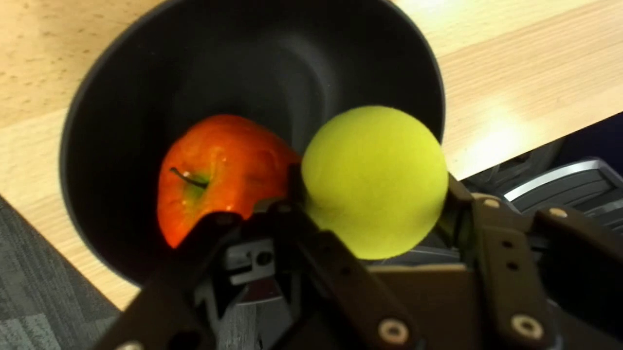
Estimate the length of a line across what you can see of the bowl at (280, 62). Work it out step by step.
Physical span ≈ 14.6 cm
Edges: (61, 186), (410, 20)
Span in the image = √((410 − 61)² + (186 − 20)²) = 386 px
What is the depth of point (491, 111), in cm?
25.6
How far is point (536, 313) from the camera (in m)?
0.071
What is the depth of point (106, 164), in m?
0.156
